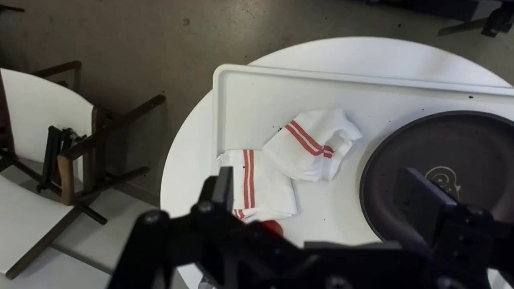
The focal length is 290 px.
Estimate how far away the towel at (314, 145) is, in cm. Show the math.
Physical size ≈ 16.6 cm
Edge pixels: (285, 174), (345, 116)
Apparent size = √((345 - 285)² + (174 - 116)²) = 83 px
Depth = focal length × physical size / apparent size = 290 × 16.6 / 83 = 58.0 cm
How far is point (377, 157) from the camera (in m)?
0.575
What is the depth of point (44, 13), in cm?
165.5
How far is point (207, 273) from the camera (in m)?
0.114
